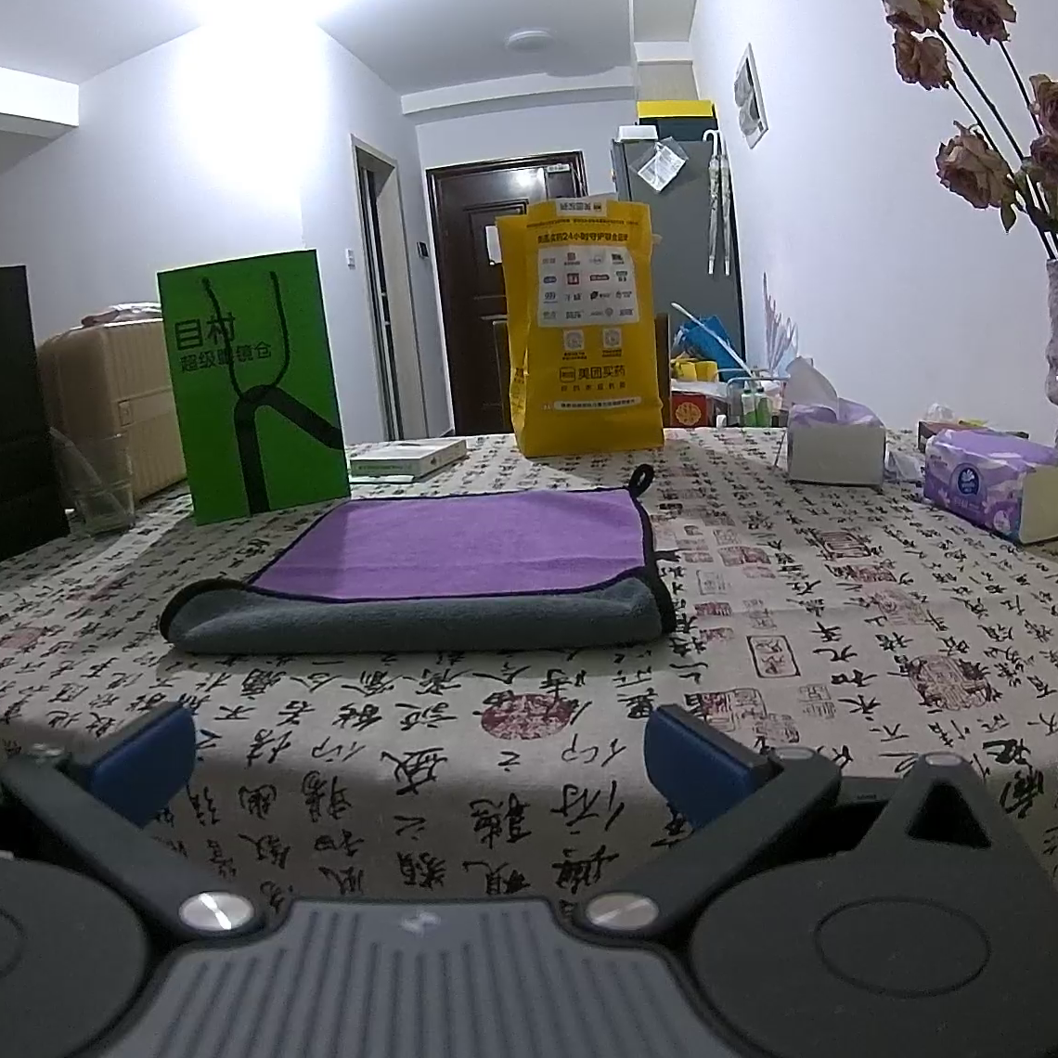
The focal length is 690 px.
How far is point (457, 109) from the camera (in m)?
4.387
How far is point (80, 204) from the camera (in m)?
3.146
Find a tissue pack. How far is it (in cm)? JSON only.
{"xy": [1015, 486], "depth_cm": 38.4}
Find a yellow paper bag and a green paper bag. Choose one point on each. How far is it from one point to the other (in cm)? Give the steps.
Yellow paper bag: pixel (577, 261), depth ≈ 73.0 cm
Green paper bag: pixel (247, 331), depth ≈ 67.4 cm
Offset across the image ≈ 37.3 cm
Depth offset = 73.0 - 67.4 = 5.6 cm
Distance = sqrt(offset across the image^2 + depth offset^2) = sqrt(37.3^2 + 5.6^2) = 37.7 cm
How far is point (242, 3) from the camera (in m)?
2.571
